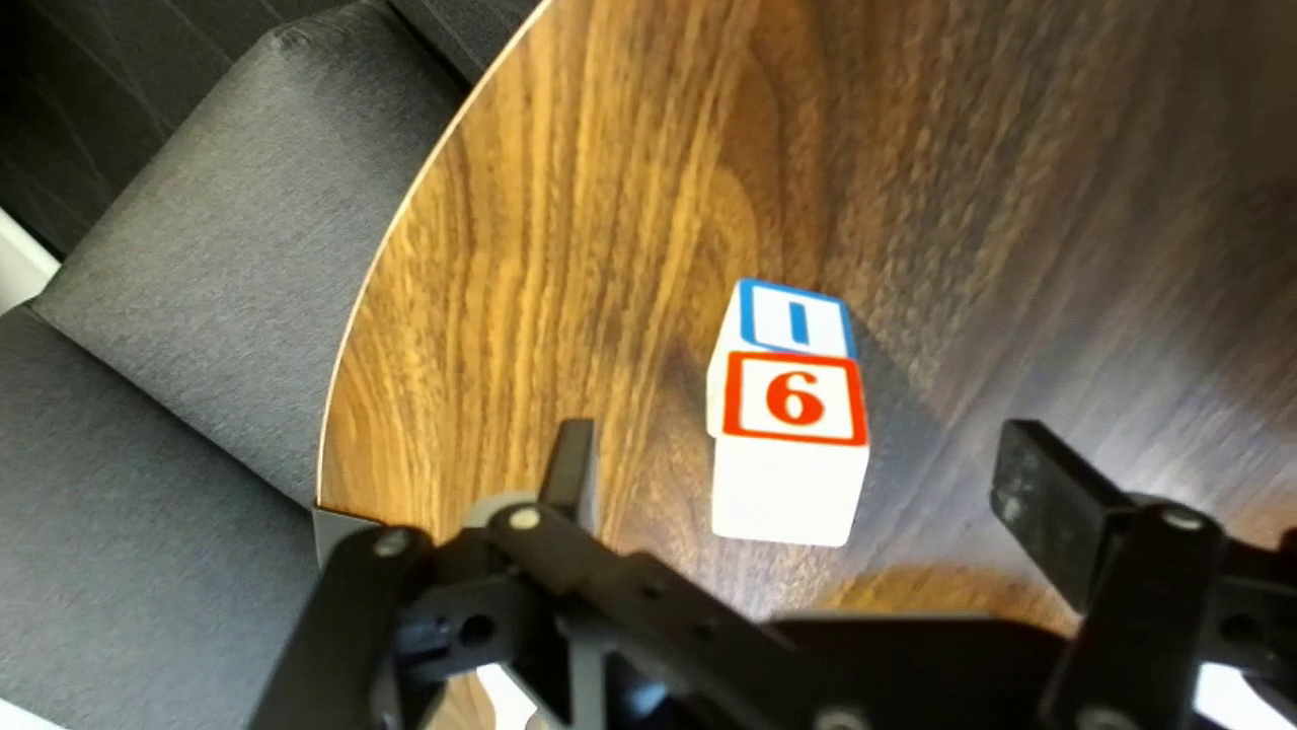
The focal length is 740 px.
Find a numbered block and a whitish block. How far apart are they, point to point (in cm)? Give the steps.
Numbered block: pixel (790, 464), depth ≈ 15.1 cm
Whitish block: pixel (781, 317), depth ≈ 18.1 cm
Offset in the image plane ≈ 3.2 cm
Depth offset = 18.1 − 15.1 = 3.0 cm
Straight-line distance = √(offset in the image plane² + depth offset²) = √(3.2² + 3.0²) = 4.4 cm
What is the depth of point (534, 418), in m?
0.233
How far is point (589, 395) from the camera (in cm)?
22.5
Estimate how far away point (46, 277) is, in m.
1.482
